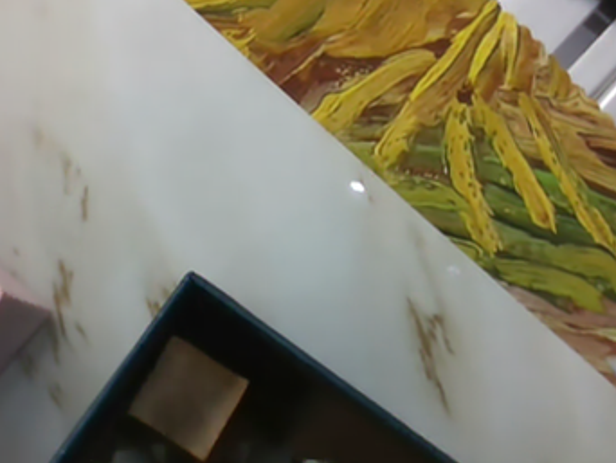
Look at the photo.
width of the small wooden cube @ (188, 400), in millimeters? Something like 32 millimeters.
Measure the small wooden cube @ (188, 400) to the navy box @ (285, 397), straight line. (in millimeters) About 37 millimeters apart.
what is distance of the navy box @ (285, 397) to the camera
(in millimeters) 299 millimeters from the camera.
